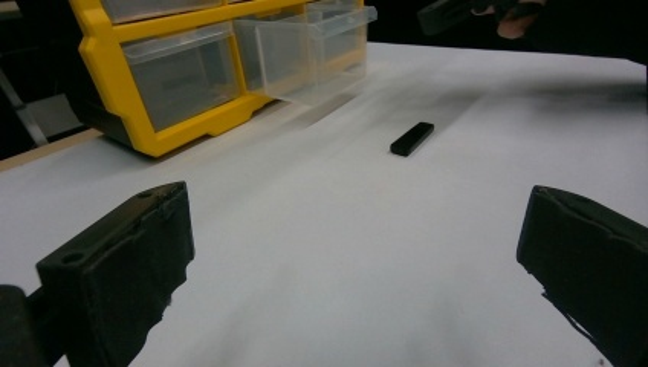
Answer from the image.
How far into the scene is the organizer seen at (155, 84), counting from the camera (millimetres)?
About 305 millimetres from the camera.
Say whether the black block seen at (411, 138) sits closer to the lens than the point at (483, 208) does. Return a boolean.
false
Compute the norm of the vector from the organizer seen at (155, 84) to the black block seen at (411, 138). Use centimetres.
My estimate is 24.3 centimetres.
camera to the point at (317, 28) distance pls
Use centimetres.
Approximately 30.3 centimetres.
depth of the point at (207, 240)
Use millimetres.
Around 223 millimetres.
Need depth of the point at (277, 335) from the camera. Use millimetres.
Maybe 163 millimetres.
